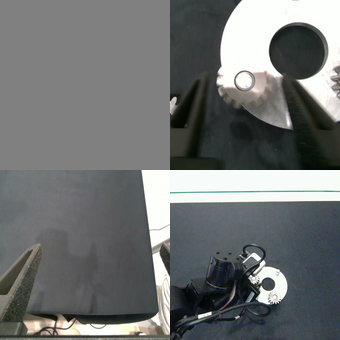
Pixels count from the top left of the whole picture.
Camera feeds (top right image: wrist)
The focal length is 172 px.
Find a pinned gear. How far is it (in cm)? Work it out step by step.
Location: (243, 88)
Endpoints: (218, 87), (271, 91)
Span in pixels = √((271 − 218)² + (91 − 87)²) = 53 px
Actual span ≈ 3.8 cm
Distance from the camera = focal length × actual span / span in pixels = 172 × 3.8 / 53 = 12.3 cm
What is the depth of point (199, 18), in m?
0.172
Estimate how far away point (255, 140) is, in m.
0.161
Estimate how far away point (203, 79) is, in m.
0.115
